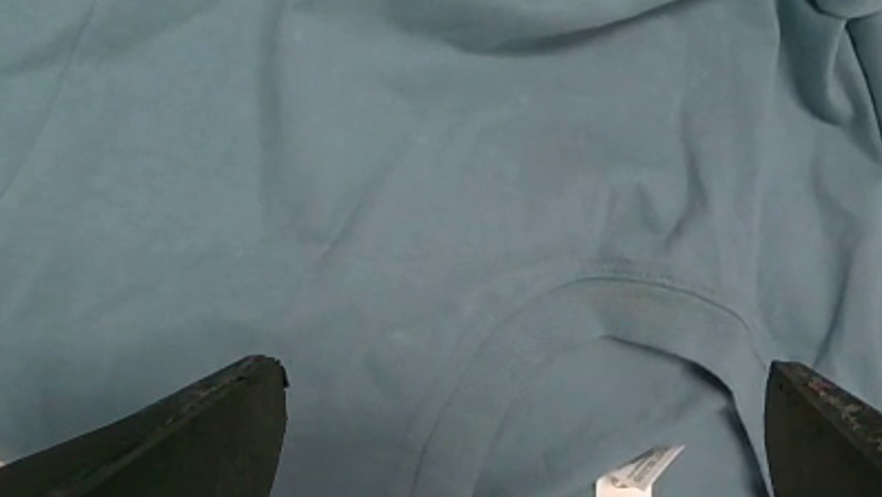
**fingertips to the white neck label at [634, 473], forward component along the tool axis only? Measure in m. Digits only.**
0.065

**Which way is the white neck label at [634, 473] from the fingertips, left or right, and how far? Measure in m.**
right by 0.035

